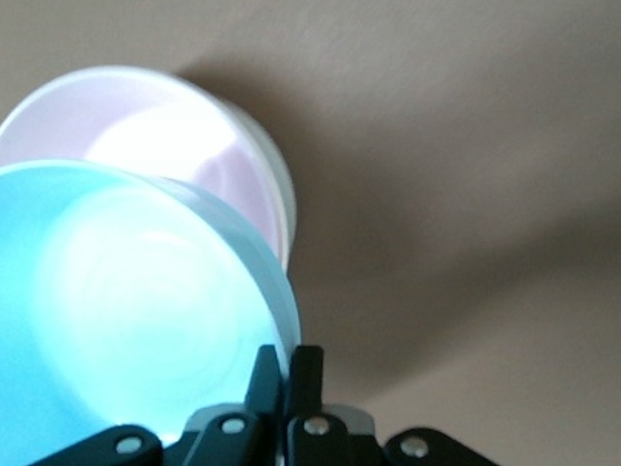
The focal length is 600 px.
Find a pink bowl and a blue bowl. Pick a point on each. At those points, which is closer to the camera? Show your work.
Pink bowl: pixel (145, 133), depth ≈ 25.2 cm
Blue bowl: pixel (69, 317), depth ≈ 19.0 cm
Compare the depths: 19.0 < 25.2
Answer: blue bowl
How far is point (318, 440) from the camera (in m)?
0.113
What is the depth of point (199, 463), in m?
0.103
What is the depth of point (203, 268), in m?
0.185
